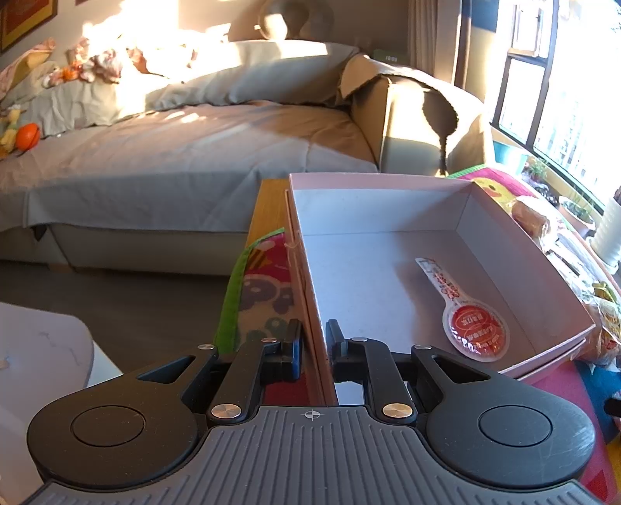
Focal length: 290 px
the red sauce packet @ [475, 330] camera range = 7.2 in.
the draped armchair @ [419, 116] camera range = 22.1 in.
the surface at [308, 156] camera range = 25.7 in.
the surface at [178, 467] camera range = 1.6 in.
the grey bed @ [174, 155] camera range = 25.2 in.
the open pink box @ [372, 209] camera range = 10.5 in.
